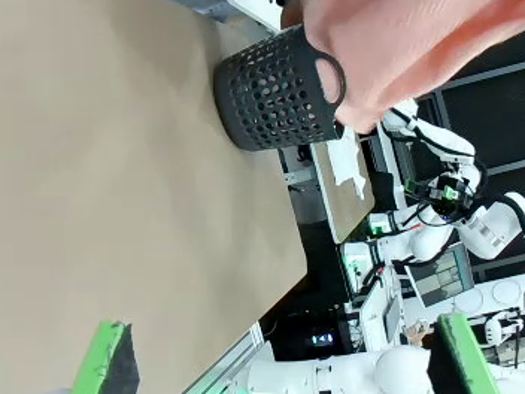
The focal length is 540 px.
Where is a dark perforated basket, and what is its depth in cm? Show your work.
Pixel: (273, 105)
Opposite edges: (271, 39), (289, 145)
Apparent span = √((289 − 271)² + (145 − 39)²) = 108 px
Actual span ≈ 20.1 cm
Depth = focal length × actual span / apparent span = 540 × 20.1 / 108 = 100.5 cm
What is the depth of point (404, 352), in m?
1.001
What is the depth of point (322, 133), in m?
0.985
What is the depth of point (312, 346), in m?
2.701
